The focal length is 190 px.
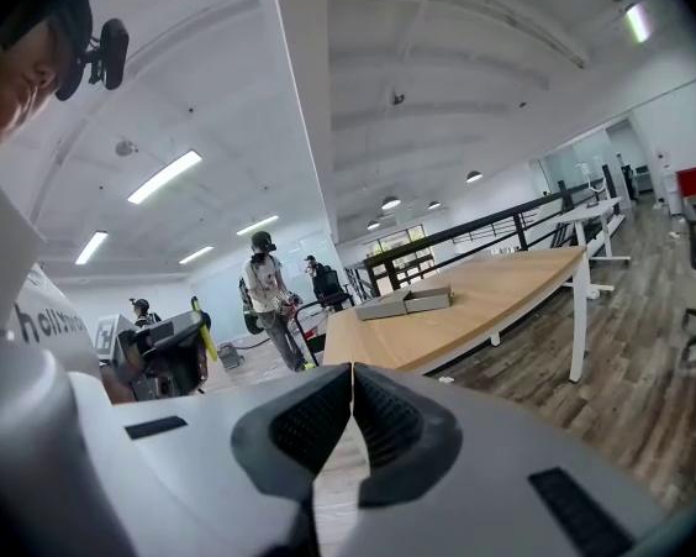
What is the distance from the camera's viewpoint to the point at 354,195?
586.7cm

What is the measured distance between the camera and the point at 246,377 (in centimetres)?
246.0

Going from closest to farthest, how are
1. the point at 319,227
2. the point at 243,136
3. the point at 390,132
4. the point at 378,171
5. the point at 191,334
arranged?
the point at 191,334, the point at 243,136, the point at 390,132, the point at 378,171, the point at 319,227

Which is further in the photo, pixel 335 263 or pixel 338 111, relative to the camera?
pixel 335 263

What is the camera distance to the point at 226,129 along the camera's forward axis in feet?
7.041

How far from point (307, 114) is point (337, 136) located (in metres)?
2.748

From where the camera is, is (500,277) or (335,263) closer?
(500,277)

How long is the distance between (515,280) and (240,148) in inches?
162.43

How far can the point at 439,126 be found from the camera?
138.24 inches

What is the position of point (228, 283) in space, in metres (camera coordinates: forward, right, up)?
(5.500, -3.856, -0.183)

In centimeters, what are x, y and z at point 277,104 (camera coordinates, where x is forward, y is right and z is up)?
(210.5, -111.1, 263.7)

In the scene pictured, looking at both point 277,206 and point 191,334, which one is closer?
point 191,334

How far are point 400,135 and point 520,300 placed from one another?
476.4 cm

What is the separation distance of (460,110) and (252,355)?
7.159 m

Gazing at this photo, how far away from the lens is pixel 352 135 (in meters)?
3.308

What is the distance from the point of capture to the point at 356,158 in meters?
4.141

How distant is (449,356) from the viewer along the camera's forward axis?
0.413 m

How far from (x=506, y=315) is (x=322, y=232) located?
5.783 metres

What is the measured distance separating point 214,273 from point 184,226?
1.848m

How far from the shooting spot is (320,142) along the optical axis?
146.5 centimetres

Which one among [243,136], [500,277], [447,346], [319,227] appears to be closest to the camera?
[447,346]

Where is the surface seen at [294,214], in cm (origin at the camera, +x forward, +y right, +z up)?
(575.0, -175.5, 207.5)

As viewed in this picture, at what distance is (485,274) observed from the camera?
2.554ft
